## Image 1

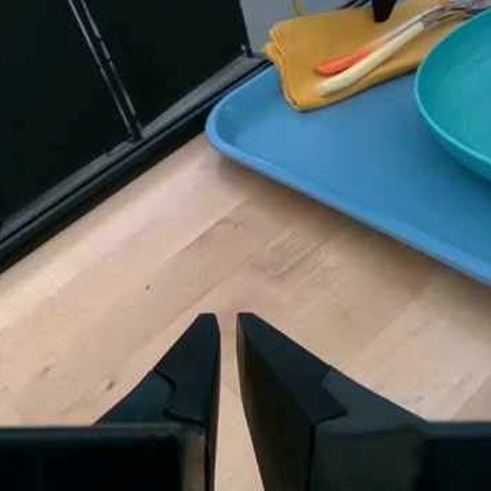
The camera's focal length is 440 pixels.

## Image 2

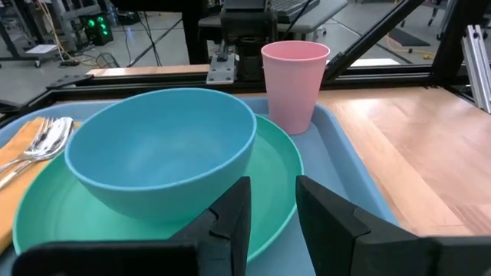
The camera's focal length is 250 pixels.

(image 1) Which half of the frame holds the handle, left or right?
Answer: Right
